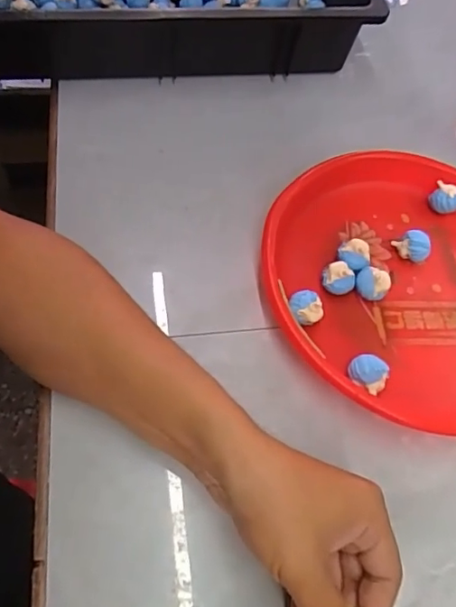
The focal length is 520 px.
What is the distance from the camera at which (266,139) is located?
0.528m

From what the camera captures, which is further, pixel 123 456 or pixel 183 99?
pixel 183 99

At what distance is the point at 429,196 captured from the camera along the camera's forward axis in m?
0.506

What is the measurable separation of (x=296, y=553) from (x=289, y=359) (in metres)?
0.153

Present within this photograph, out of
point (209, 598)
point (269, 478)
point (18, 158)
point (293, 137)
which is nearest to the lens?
point (269, 478)

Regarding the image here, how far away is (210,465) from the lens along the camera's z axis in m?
0.336

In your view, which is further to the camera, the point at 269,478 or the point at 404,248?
the point at 404,248

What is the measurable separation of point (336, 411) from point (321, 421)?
0.014 meters

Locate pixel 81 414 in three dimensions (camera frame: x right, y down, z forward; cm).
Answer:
(-10.8, 7.6, 38.8)

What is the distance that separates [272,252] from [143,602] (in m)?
0.257

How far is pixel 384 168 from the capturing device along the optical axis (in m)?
0.505

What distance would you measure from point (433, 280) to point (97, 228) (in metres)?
0.307

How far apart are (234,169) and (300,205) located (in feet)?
0.291

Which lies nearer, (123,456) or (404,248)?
(123,456)

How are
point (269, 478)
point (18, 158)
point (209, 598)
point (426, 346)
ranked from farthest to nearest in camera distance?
point (18, 158) → point (426, 346) → point (209, 598) → point (269, 478)

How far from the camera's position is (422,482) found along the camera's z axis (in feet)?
1.361

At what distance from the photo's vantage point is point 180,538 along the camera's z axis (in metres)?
0.373

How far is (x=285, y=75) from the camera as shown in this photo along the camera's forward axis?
22.19 inches

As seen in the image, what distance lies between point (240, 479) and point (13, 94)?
0.941 metres

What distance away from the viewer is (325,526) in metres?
0.318

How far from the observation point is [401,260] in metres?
0.485

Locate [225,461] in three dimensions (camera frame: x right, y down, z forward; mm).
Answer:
(-3, 89, 329)

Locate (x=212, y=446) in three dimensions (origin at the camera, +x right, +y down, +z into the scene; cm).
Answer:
(-1.1, 8.2, 33.3)
